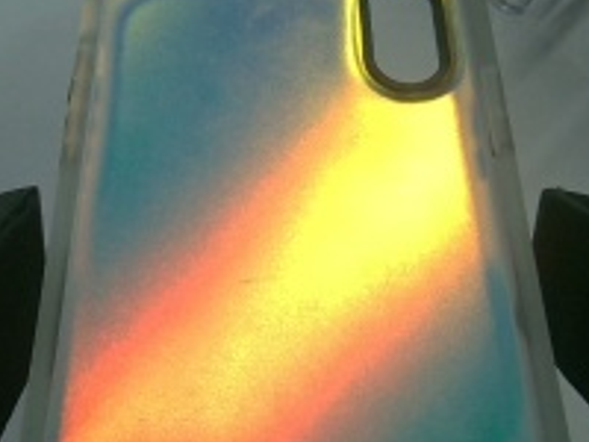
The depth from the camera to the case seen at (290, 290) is nine centimetres.
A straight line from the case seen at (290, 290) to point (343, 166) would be two centimetres long.
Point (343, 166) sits nine centimetres from the camera.
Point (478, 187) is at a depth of nine centimetres.
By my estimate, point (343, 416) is eight centimetres from the camera.
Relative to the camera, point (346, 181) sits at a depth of nine centimetres.
